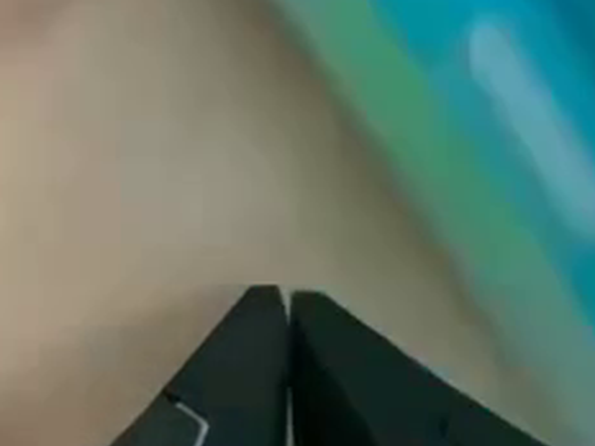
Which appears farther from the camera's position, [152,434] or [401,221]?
[401,221]

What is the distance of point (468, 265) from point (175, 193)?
52 mm

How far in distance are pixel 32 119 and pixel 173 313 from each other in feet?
0.11

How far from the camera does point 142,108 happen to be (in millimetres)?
120

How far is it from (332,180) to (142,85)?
3.4 centimetres

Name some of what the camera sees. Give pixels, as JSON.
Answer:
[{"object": "box", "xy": [588, 44]}]

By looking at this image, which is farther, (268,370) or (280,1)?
(280,1)

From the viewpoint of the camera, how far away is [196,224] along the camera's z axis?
0.395 feet

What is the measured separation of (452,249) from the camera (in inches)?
5.59

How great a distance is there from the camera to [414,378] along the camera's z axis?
0.264ft

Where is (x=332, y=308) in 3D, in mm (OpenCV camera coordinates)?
(4, 10, 101)

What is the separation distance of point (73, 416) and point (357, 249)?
0.05 m

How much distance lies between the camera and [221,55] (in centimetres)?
13.0

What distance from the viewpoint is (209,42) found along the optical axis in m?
0.13

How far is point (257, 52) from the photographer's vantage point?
0.13 m

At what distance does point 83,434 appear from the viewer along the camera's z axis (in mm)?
104

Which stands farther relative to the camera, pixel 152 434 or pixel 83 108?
pixel 83 108

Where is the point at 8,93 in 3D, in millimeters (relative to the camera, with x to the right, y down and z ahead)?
(-39, -18, 108)
